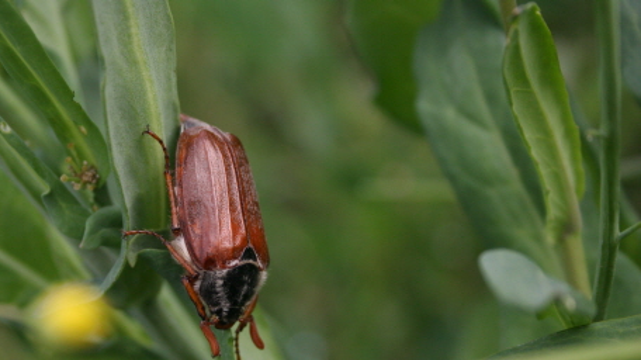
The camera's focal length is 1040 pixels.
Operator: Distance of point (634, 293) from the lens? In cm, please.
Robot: 18.1
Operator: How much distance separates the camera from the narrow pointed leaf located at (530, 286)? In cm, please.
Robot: 12.5
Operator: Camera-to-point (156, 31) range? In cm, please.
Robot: 16.0
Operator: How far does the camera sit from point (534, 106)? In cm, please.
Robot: 16.0
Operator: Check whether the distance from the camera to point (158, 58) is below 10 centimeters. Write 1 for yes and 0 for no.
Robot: 0
